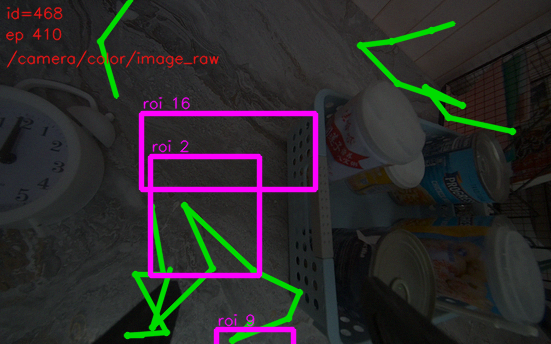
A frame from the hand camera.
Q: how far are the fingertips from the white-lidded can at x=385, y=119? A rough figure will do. 133 millimeters
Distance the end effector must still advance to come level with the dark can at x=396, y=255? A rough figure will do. 41 millimeters
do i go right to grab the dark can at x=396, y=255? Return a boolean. True
